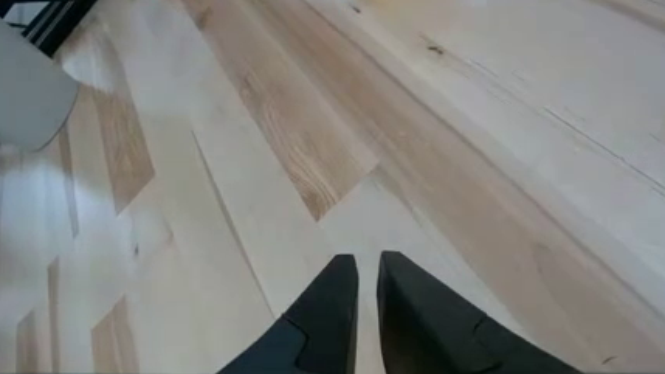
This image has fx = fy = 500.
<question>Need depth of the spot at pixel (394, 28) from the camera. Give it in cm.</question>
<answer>Approx. 28 cm</answer>
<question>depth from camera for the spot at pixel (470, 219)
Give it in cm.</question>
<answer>Approx. 20 cm</answer>
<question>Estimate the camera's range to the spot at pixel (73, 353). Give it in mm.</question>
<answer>Approx. 331 mm</answer>
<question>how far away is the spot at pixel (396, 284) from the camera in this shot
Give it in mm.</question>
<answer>Approx. 91 mm</answer>
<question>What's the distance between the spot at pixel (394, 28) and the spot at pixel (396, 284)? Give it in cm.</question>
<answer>Approx. 21 cm</answer>
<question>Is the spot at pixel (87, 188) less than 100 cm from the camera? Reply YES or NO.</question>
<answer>YES</answer>
